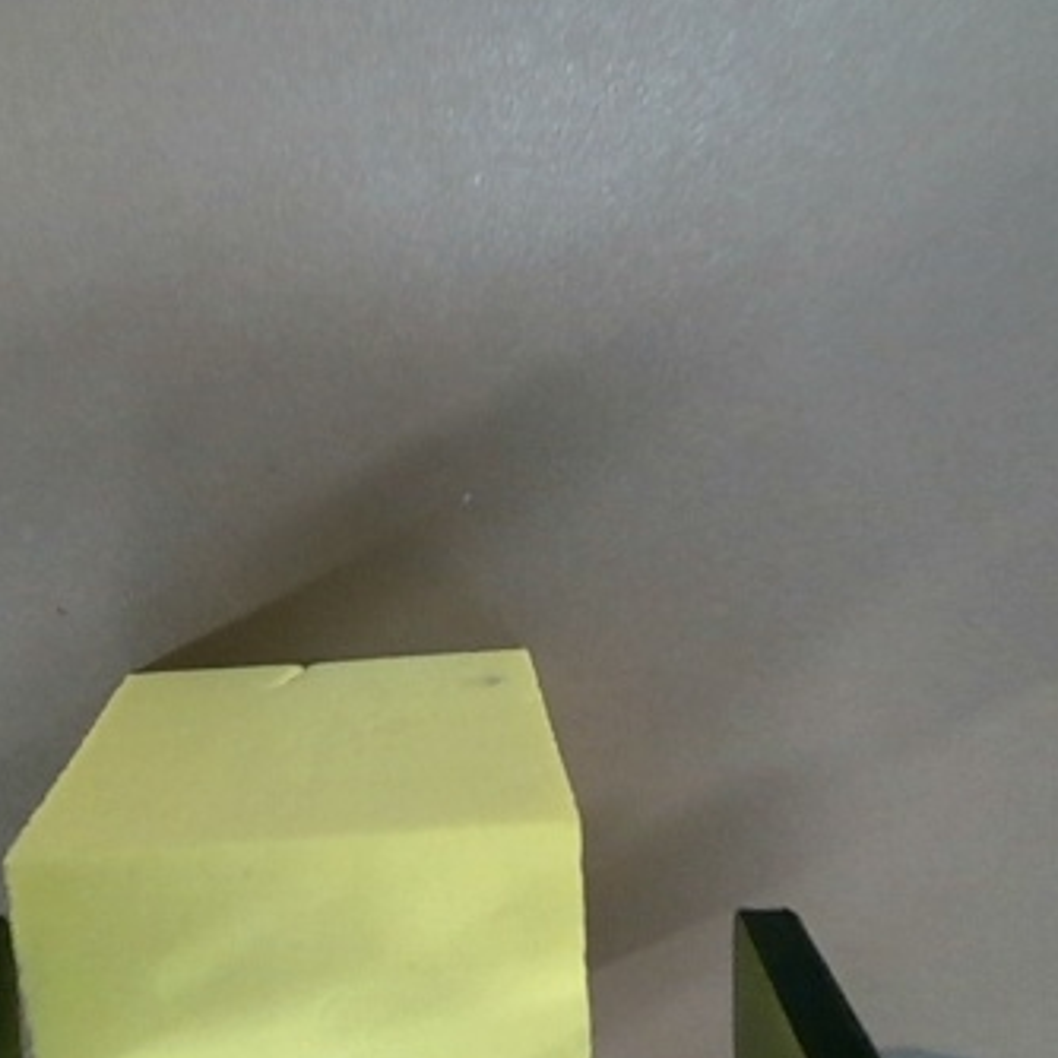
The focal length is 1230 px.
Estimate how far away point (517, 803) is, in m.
0.131
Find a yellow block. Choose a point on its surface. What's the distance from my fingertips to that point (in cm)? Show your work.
Where the fingertips would meet: pixel (377, 935), depth ≈ 16.4 cm
Yellow block: pixel (299, 882), depth ≈ 12.6 cm
Ahead = object depth - fingertip depth = 12.6 - 16.4 = -3.8 cm
Right of the fingertips ≈ -0.6 cm
Down from the fingertips ≈ -1.9 cm
Total distance = √(ahead² + right² + down²) = √((-3.8)² + (-0.6)² + (-1.9)²) = 4.3 cm
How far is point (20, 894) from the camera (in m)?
0.126
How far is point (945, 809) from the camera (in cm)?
19.6
